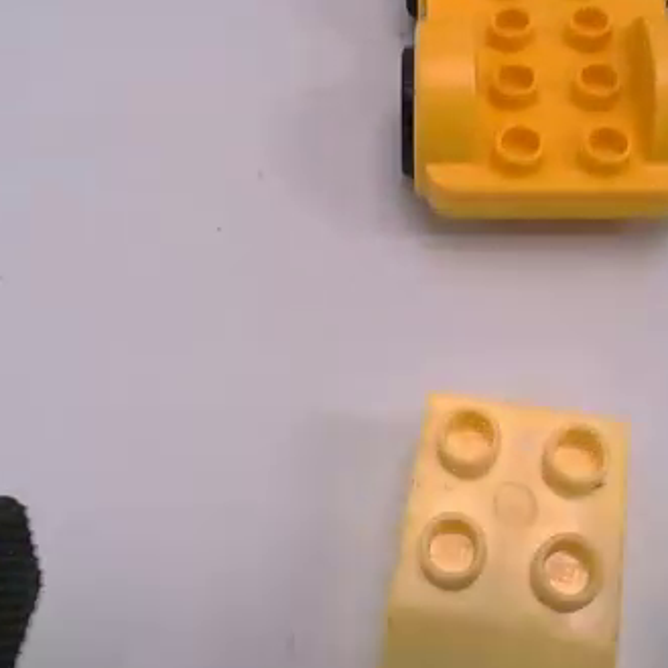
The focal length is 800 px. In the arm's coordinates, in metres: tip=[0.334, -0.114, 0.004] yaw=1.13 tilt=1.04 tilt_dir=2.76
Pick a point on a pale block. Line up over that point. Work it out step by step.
Pale block: at (510, 569)
Going straight down, the gripper lands at: (415, 553)
Offset right in the image ≈ 0.012 m
Offset up in the image ≈ -0.002 m
Image right, in the arm's axes = (cos(yaw), sin(yaw)) = (cos(1.13), sin(1.13)) = (0.427, 0.904)
Image up, in the arm's axes = (-sin(yaw), cos(yaw)) = (-0.904, 0.427)
Move = offset right × image right + offset up × image up = 0.012 × (0.427, 0.904) + (-0.002) × (-0.904, 0.427) = (0.007, 0.010) m
Target = tip + move = (0.334, -0.114) + (0.007, 0.010) = (0.341, -0.104) m
Distance to move = √(0.007² + 0.010²) = 0.012 m
Already lined up (within 0.02 m)? 0.012 < 0.02, so yes
